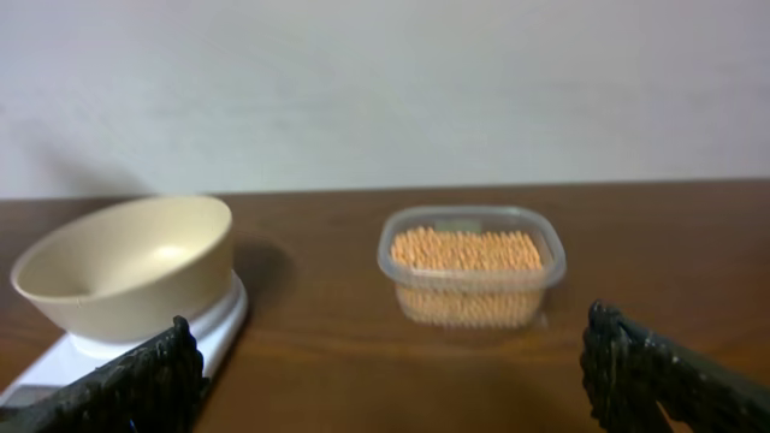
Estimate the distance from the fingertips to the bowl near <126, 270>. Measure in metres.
around 0.398 metres

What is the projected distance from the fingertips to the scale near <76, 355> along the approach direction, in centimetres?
around 17.3 centimetres

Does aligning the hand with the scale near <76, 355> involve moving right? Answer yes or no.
no

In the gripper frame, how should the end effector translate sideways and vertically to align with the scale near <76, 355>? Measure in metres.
0.258 metres to the left, 0.173 metres down

